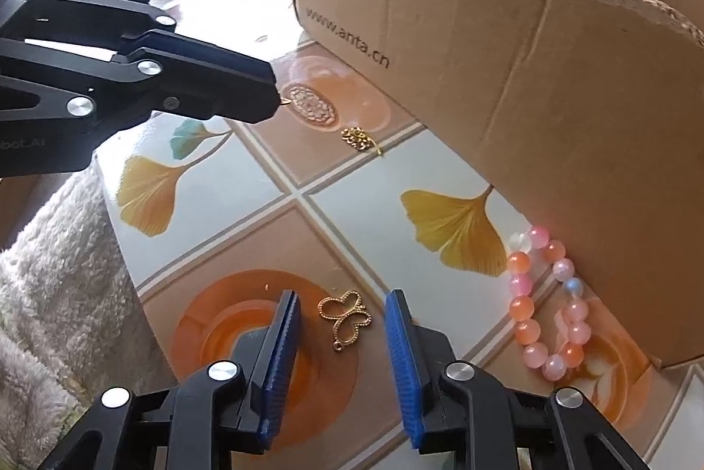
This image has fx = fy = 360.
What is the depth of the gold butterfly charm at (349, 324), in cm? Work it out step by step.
True size ≈ 1.9 cm
Opposite edges: (337, 297), (356, 340)
Apparent size = √((356 − 337)² + (340 − 297)²) = 47 px
Depth = focal length × true size / apparent size = 360 × 1.9 / 47 = 14.6 cm
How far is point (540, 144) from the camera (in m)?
0.130
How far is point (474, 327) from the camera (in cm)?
13.6
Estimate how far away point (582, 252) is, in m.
0.137
